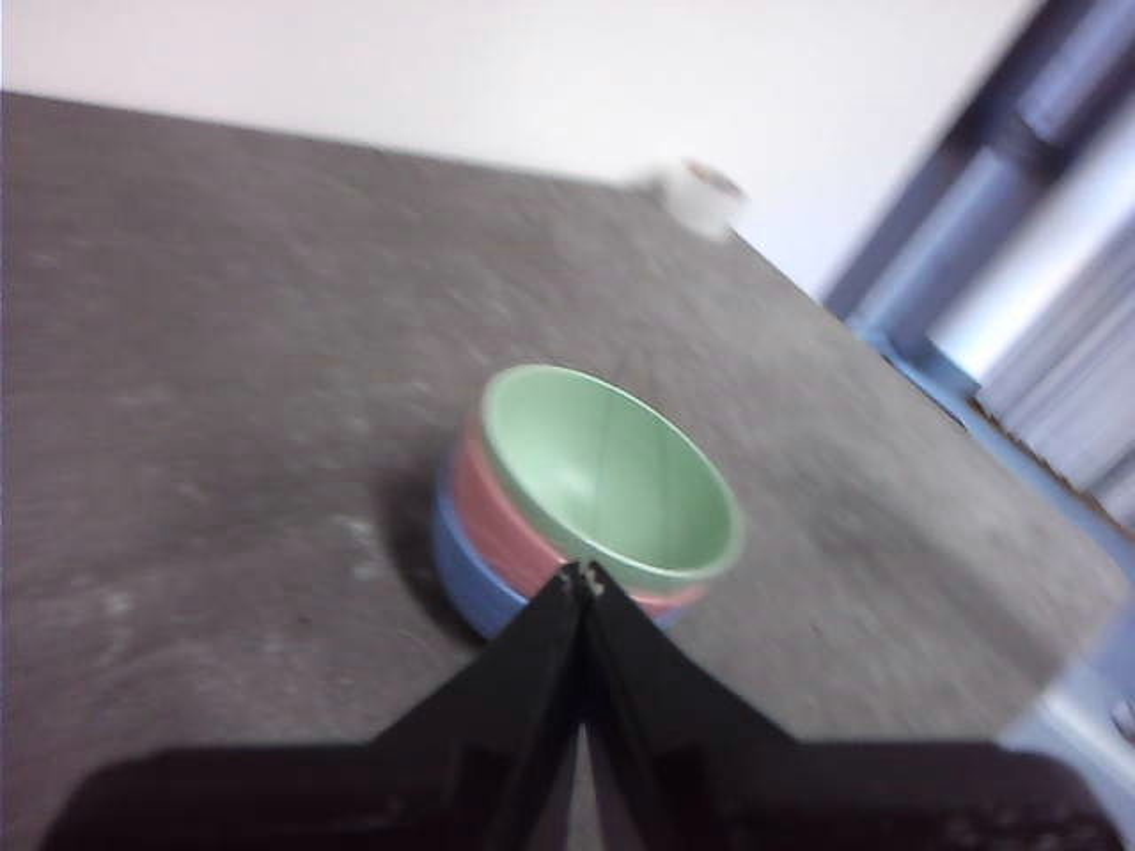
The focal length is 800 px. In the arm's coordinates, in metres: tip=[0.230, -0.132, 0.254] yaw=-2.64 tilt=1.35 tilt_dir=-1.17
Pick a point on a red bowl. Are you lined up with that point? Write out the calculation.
Red bowl: pixel (483, 502)
Going straight down, the gripper lands: below the picture
Gap right in the picture ≈ 0.014 m
Gap up in the picture ≈ 0.185 m
Picture right, in the arm's axes = (cos(yaw), sin(yaw)) = (cos(-2.64), sin(-2.64)) = (-0.877, -0.481)
Picture up, in the arm's axes = (-sin(yaw), cos(yaw)) = (0.481, -0.877)
Move = gap right × picture right + gap up × picture up = 0.014 × (-0.877, -0.481) + 0.185 × (0.481, -0.877) = (0.077, -0.169) m
New position = tip + move = (0.230, -0.132) + (0.077, -0.169) = (0.307, -0.301) m
Distance to move = √(0.077² + (-0.169)²) = 0.186 m
Lined up (within 0.02 m)? 0.186 ≥ 0.02, so no
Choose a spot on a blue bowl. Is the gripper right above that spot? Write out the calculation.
Blue bowl: pixel (463, 573)
Going straight down, the gripper lands: below the picture
Gap right in the picture ≈ 0.019 m
Gap up in the picture ≈ 0.173 m
Picture right, in the arm's axes = (cos(yaw), sin(yaw)) = (cos(-2.64), sin(-2.64)) = (-0.877, -0.481)
Picture up, in the arm's axes = (-sin(yaw), cos(yaw)) = (0.481, -0.877)
Move = gap right × picture right + gap up × picture up = 0.019 × (-0.877, -0.481) + 0.173 × (0.481, -0.877) = (0.067, -0.161) m
New position = tip + move = (0.230, -0.132) + (0.067, -0.161) = (0.297, -0.293) m
Distance to move = √(0.067² + (-0.161)²) = 0.174 m
Lined up (within 0.02 m)? 0.174 ≥ 0.02, so no
